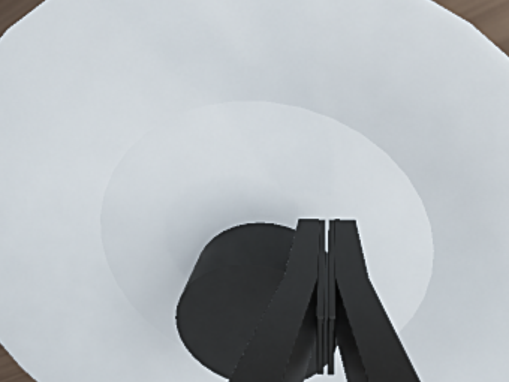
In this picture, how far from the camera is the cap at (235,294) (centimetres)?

Approximately 15.7 cm

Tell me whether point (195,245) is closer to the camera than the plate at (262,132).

No

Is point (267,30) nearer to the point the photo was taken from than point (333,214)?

Yes

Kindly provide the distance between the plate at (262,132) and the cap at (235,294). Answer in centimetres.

Approximately 5.4 cm

